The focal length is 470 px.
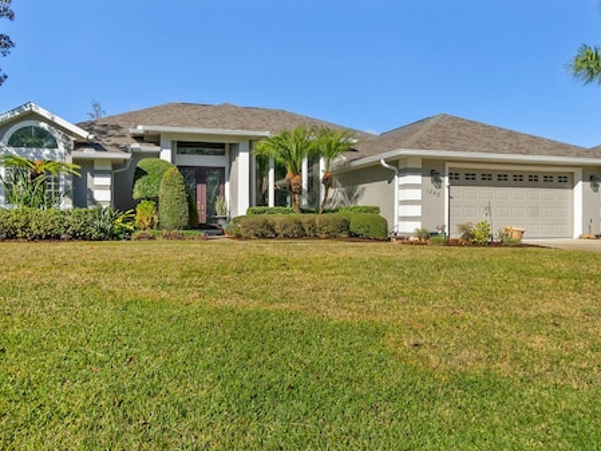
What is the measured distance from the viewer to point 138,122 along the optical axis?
58.6ft

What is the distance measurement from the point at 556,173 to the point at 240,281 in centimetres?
1484

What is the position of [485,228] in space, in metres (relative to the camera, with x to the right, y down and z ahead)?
(4.72, 0.07, 12.15)

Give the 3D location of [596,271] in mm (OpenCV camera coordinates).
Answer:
(4716, 729, 7639)

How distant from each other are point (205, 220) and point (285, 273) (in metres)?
11.9

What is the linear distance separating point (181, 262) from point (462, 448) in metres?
5.62

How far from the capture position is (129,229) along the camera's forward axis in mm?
13207

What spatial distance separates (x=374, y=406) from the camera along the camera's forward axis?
291 cm

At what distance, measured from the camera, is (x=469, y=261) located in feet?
27.3

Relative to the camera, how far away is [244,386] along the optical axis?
121 inches

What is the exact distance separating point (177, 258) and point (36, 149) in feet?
32.6

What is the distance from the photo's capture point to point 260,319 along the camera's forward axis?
444 cm

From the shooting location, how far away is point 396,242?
12.8 meters

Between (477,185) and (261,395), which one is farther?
(477,185)

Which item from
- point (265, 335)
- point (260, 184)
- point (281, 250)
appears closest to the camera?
point (265, 335)

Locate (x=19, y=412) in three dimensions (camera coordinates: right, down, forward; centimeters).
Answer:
(-160, 107, 258)

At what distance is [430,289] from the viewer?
606 cm

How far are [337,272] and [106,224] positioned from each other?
7.56 m

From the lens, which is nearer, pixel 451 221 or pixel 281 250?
pixel 281 250

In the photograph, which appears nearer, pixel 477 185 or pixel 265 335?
pixel 265 335

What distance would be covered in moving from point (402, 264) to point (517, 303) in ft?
8.15

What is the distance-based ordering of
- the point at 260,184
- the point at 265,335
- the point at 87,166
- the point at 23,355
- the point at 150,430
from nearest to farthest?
the point at 150,430 < the point at 23,355 < the point at 265,335 < the point at 87,166 < the point at 260,184

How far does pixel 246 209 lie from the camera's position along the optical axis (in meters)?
17.0
